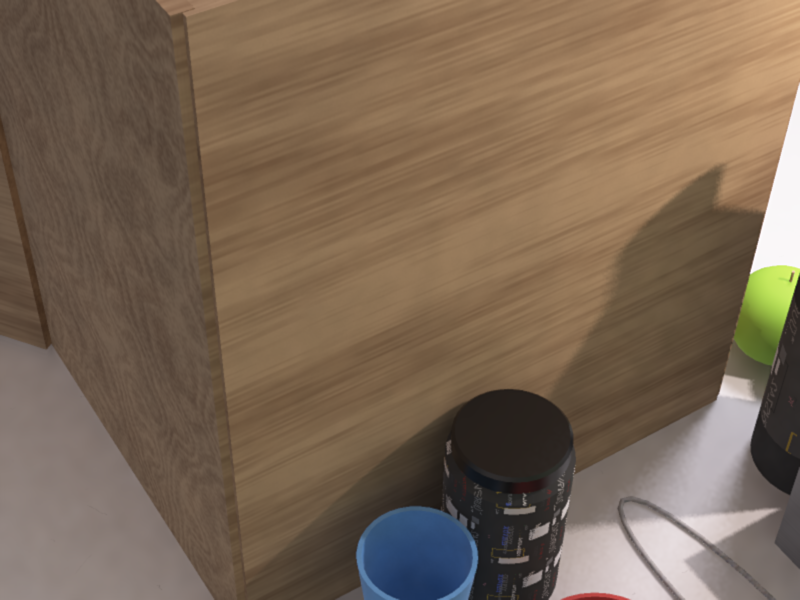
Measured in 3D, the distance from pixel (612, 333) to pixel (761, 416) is 15 cm.
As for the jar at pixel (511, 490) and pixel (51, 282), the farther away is pixel (51, 282).
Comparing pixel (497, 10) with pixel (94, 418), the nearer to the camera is pixel (497, 10).
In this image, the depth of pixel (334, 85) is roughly 65 cm.
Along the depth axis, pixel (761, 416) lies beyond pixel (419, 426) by 14 cm.
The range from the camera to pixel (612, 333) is 93 cm.
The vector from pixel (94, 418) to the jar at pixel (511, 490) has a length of 37 cm.
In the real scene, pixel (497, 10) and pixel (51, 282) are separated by 46 cm, point to point.
